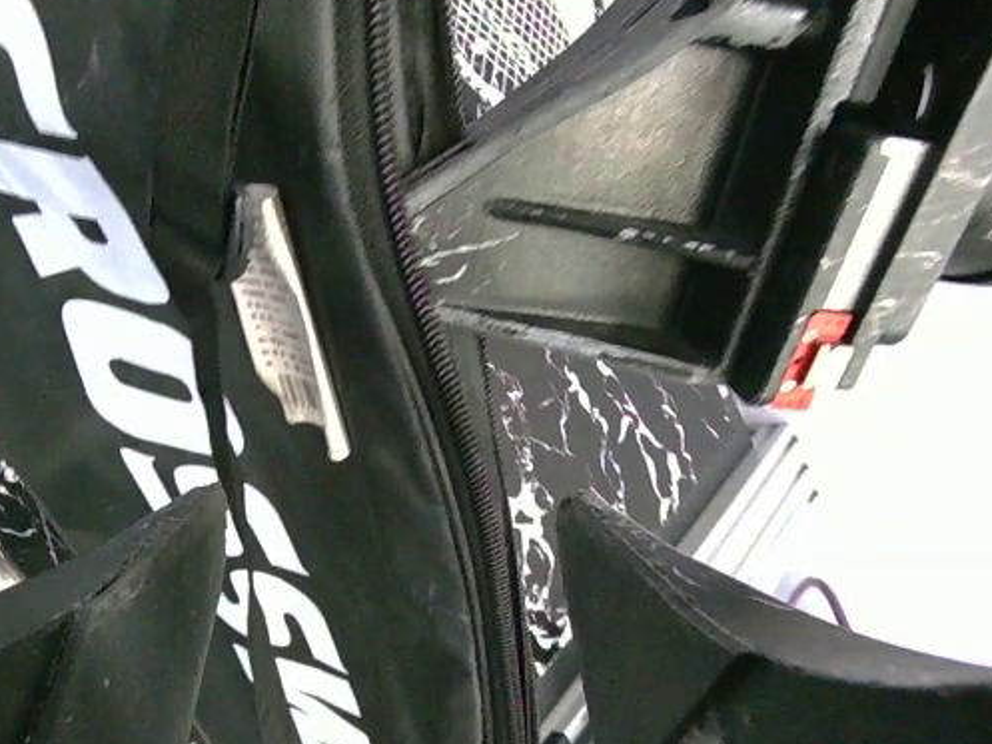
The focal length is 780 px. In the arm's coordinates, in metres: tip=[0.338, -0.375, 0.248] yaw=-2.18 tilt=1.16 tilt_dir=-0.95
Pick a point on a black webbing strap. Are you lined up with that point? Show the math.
Black webbing strap: pixel (212, 26)
Going straight down, the gripper lands at: (70, 527)
Offset right in the picture ~ -0.049 m (measured parallel to the ground, though from here the point appears right of the landing spot)
Offset up in the picture ~ 0.069 m
Picture right, in the arm's axes = (cos(yaw), sin(yaw)) = (cos(-2.18), sin(-2.18)) = (-0.572, -0.820)
Picture up, in the arm's axes = (-sin(yaw), cos(yaw)) = (0.820, -0.572)
Move = offset right * picture right + offset up * picture up = -0.049 * (-0.572, -0.820) + 0.069 * (0.820, -0.572) = (0.085, 0.001) m
New position = tip + move = (0.338, -0.375) + (0.085, 0.001) = (0.423, -0.374) m
Distance to move = sqrt(0.085**2 + 0.001**2) = 0.085 m
Lined up (within 0.02 m)? 0.085 >= 0.02, so no
